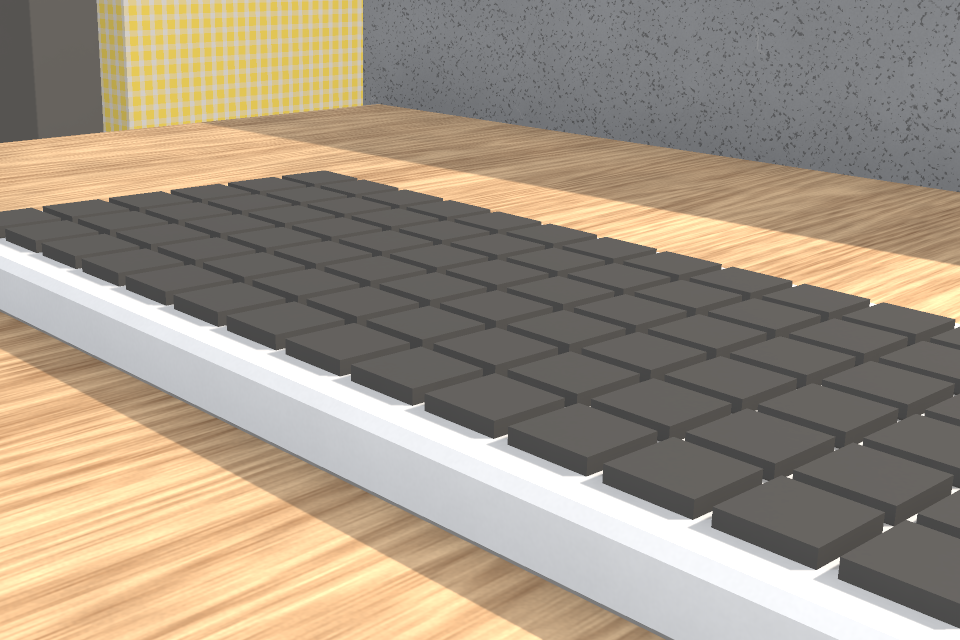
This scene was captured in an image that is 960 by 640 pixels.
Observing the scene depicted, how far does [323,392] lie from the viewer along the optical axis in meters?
0.219

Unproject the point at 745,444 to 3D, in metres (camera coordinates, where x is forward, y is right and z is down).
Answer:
(0.194, 0.039, 0.018)

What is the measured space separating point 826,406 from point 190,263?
148 millimetres

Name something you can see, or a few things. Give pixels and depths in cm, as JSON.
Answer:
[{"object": "keyboard", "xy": [542, 393], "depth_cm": 21.3}]

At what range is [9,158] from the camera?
0.504 meters

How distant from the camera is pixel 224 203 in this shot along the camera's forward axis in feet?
1.150

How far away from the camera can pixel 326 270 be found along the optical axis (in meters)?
0.288

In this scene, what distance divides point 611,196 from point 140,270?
0.220 metres

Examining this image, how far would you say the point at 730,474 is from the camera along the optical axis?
18.3 cm

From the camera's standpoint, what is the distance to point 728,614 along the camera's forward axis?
161 mm

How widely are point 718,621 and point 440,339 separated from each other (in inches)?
3.71

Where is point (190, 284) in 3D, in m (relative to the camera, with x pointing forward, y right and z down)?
(0.271, -0.060, -0.007)

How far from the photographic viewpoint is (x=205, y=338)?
9.68 inches

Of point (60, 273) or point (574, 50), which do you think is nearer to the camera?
point (60, 273)

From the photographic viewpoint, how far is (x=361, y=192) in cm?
37.1

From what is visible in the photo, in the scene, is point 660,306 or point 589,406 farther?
point 660,306

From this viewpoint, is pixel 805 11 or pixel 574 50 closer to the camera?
pixel 805 11

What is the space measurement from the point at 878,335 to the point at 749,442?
0.067m
